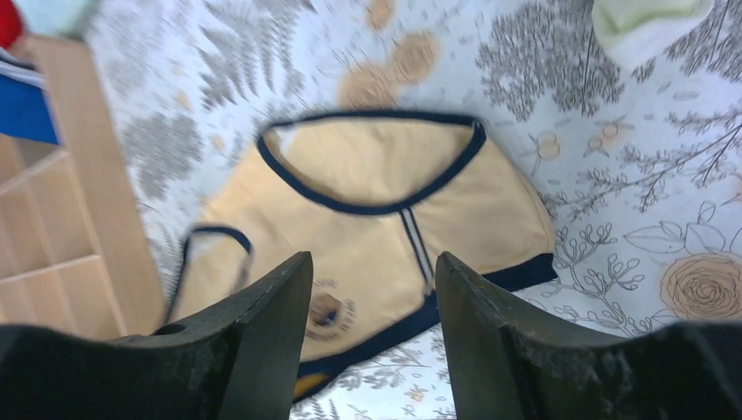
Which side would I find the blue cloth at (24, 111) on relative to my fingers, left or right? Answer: Left
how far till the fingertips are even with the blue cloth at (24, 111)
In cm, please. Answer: 23.9cm
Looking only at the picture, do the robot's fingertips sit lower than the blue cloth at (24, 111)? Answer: Yes
